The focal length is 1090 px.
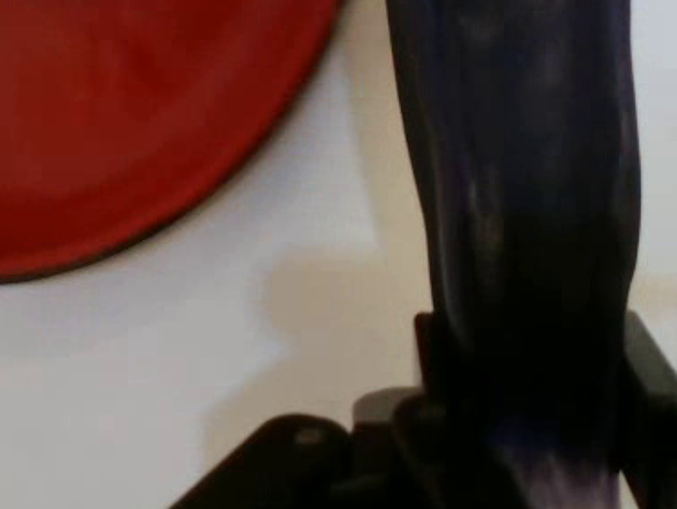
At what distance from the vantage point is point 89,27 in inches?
13.52

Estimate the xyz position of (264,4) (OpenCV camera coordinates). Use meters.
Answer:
(-0.023, -0.077, 0.330)

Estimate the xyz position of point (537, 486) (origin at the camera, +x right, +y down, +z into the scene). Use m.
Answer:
(0.030, 0.035, 0.166)

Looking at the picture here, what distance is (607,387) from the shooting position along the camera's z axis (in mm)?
161

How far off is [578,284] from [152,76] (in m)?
0.216

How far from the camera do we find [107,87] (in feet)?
1.129

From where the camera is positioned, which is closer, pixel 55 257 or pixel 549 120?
pixel 549 120

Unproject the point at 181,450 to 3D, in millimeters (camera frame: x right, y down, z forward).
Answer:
(-50, 63, 356)

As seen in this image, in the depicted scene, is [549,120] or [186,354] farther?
[186,354]

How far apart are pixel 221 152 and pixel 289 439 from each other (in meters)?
0.181

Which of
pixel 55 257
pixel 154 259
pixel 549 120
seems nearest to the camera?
pixel 549 120

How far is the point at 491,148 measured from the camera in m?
0.148

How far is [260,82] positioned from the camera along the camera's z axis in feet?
1.031

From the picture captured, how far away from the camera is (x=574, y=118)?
0.148 meters

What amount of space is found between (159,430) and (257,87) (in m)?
0.118

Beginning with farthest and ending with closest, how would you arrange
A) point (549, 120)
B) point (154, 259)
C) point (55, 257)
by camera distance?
point (154, 259), point (55, 257), point (549, 120)

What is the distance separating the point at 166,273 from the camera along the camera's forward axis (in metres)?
0.350

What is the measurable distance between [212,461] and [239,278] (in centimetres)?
5.9

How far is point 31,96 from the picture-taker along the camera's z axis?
0.349m

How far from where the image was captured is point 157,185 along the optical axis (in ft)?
1.063

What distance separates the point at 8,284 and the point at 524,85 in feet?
0.724

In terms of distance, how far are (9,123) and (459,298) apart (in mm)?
234

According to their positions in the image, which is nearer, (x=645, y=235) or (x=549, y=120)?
(x=549, y=120)
